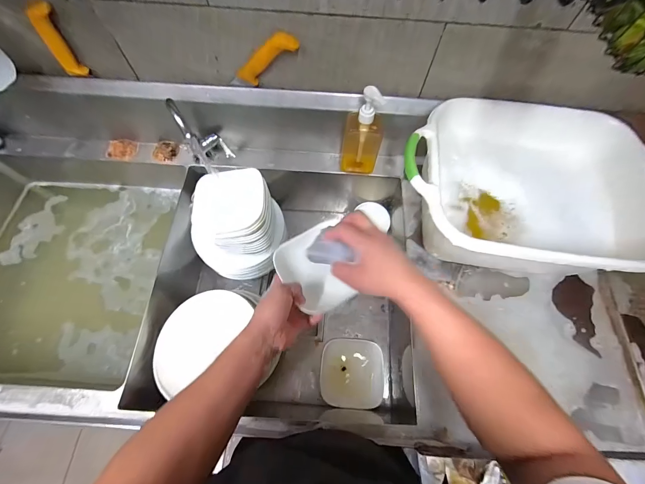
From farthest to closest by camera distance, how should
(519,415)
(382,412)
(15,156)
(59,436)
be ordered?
1. (59,436)
2. (15,156)
3. (382,412)
4. (519,415)

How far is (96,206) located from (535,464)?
3.503 ft

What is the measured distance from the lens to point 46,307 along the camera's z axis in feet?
2.430

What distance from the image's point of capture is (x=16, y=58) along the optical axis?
595 millimetres

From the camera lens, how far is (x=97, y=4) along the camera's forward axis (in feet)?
1.652

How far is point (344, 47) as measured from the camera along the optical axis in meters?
0.539

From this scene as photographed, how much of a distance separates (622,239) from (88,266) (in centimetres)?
118.6

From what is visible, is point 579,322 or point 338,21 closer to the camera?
point 338,21

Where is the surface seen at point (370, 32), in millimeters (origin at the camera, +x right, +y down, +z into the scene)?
(86, -371, 508)

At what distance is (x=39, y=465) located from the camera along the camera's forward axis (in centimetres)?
134.4

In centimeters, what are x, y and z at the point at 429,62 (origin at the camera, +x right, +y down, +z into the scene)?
(20.7, -34.6, 55.2)

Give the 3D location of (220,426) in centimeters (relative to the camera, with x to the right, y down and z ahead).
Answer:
(-12.5, 22.8, 36.1)

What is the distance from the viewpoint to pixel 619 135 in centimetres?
55.1

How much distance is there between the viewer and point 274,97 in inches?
23.83

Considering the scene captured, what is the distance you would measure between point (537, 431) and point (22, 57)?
1.053 m

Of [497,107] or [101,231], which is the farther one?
[101,231]

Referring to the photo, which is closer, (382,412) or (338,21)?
(338,21)

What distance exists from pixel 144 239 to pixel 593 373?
3.546ft

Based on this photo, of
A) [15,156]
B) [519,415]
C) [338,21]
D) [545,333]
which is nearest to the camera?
[519,415]

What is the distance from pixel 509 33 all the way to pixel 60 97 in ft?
3.132

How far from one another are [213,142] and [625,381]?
1.007 m

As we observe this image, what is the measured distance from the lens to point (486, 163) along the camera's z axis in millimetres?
625

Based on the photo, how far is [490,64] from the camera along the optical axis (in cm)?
54.6
